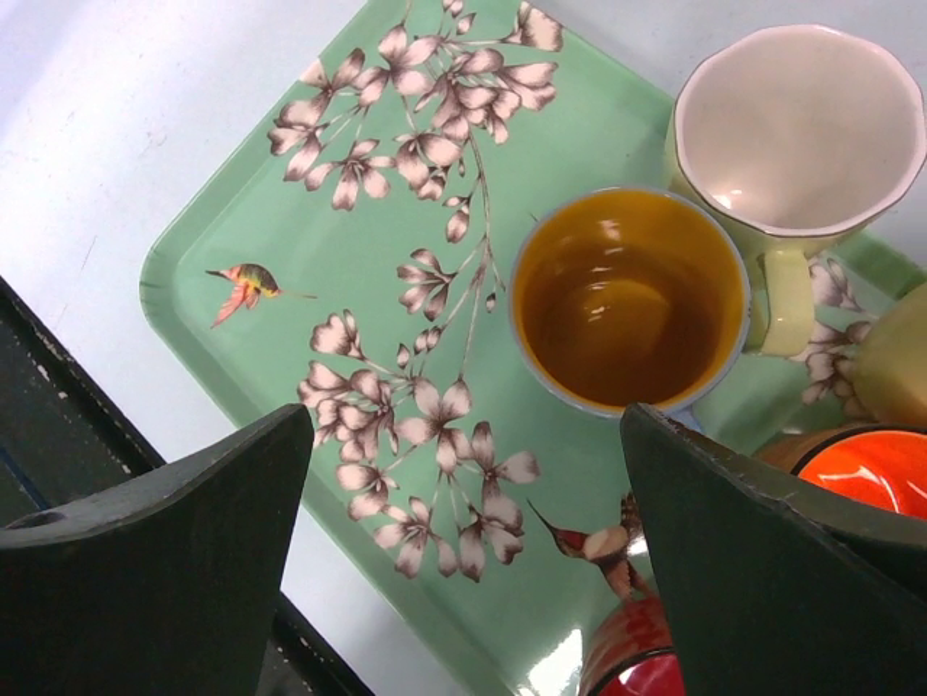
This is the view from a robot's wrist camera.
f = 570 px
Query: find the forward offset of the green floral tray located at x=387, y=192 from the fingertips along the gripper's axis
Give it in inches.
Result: 9
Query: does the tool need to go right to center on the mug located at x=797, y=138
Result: Yes
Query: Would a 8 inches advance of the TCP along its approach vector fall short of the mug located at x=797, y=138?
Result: No
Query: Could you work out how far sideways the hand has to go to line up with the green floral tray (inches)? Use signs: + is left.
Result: +2
